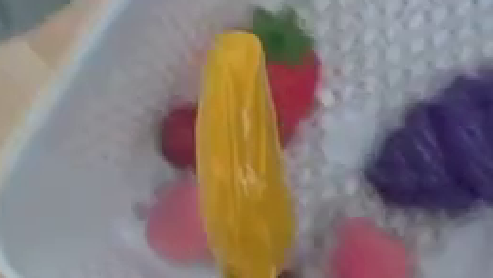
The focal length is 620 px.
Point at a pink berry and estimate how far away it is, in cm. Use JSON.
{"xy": [372, 261], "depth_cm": 21.1}
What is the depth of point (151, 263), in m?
0.250
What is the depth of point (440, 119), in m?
0.198
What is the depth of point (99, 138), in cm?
21.1
